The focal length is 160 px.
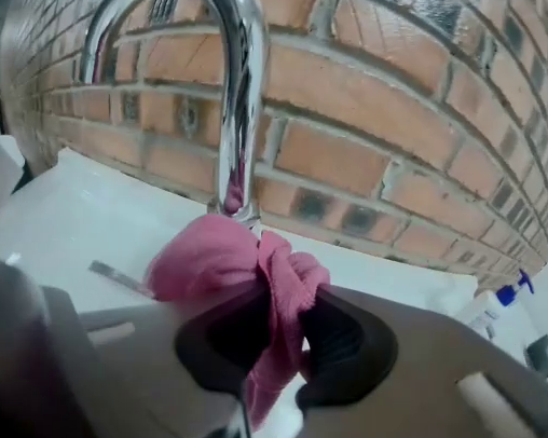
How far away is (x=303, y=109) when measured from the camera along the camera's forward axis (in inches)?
4.78

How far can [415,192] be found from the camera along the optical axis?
0.468 feet

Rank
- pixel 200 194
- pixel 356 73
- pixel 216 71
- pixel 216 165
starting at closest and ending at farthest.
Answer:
pixel 356 73
pixel 216 71
pixel 216 165
pixel 200 194

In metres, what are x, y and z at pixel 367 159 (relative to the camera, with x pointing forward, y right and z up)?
(0.136, 0.090, 0.058)

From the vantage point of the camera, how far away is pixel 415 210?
15.6 centimetres

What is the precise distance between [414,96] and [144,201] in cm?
33.8

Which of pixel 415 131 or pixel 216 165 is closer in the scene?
pixel 415 131

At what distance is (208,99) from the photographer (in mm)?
130

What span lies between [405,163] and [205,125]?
0.209 m

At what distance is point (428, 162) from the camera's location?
118 mm

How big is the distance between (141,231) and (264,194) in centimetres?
16.7

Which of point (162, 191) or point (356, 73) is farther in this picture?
point (162, 191)

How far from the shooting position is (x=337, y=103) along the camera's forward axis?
0.366ft

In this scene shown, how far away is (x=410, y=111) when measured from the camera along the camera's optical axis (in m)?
0.096

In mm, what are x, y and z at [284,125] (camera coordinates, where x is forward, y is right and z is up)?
(134, 8, 85)

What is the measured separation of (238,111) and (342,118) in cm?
9.6

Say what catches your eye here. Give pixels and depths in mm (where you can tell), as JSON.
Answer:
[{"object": "crumpled pink cloth", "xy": [221, 260]}, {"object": "curved chrome faucet", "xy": [237, 70], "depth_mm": 57}]

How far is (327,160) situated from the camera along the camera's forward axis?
14.7 cm
